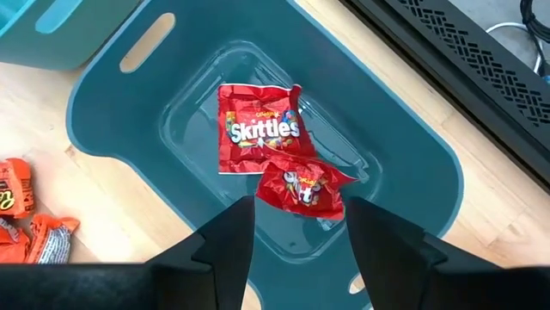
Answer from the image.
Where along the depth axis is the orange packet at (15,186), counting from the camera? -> About 22.9 centimetres
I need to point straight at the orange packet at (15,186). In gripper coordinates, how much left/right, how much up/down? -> Left 22.8 centimetres / down 4.8 centimetres
